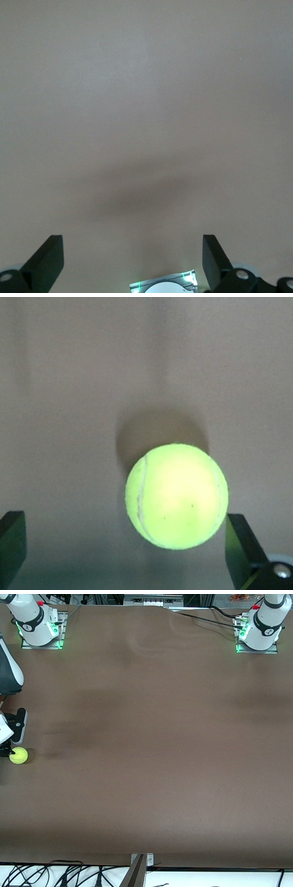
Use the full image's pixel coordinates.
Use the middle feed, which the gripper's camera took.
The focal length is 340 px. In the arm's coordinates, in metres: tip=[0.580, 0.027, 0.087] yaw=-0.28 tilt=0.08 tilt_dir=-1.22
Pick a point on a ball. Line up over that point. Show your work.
Ball: at (177, 495)
Where the gripper would land: (129, 486)
Error right in the picture ≈ 0.027 m
Error up in the picture ≈ 0.000 m
Picture right, in the arm's axes = (cos(yaw), sin(yaw)) = (cos(-0.28), sin(-0.28)) = (0.961, -0.276)
Picture up, in the arm's axes = (-sin(yaw), cos(yaw)) = (0.276, 0.961)
Move = error right × picture right + error up × picture up = 0.027 × (0.961, -0.276) + 0.000 × (0.276, 0.961) = (0.026, -0.007) m
New position = tip + move = (0.580, 0.027) + (0.026, -0.007) = (0.606, 0.020) m
Distance to move = √(0.026² + (-0.007)²) = 0.027 m
Lined up to begin with (within 0.02 m)? 0.027 ≥ 0.02, so no
